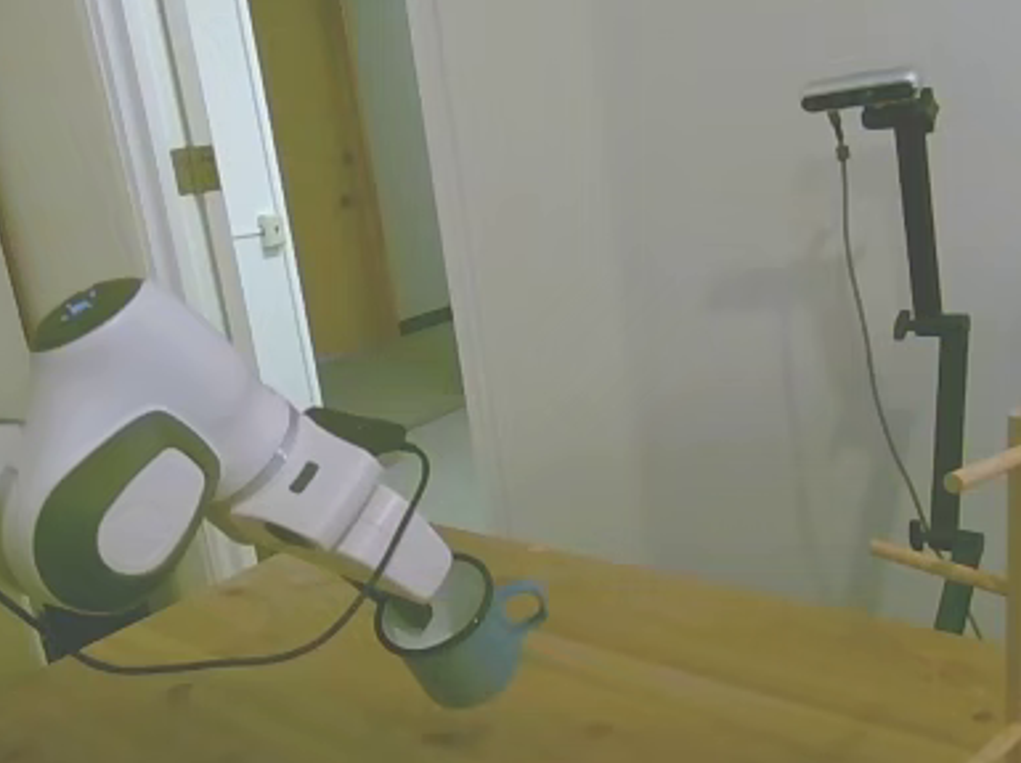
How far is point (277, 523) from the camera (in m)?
0.615
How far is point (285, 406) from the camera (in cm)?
64.4
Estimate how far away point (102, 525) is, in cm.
53.0
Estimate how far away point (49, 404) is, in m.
0.546
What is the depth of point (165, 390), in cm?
56.8
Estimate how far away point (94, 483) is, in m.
0.531
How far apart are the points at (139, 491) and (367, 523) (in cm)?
13.8
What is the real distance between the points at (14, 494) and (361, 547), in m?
0.190
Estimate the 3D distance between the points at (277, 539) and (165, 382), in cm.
12.5
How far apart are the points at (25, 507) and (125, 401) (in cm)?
7.2
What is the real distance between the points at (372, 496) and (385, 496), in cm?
0.8
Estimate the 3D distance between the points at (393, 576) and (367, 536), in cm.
3.1
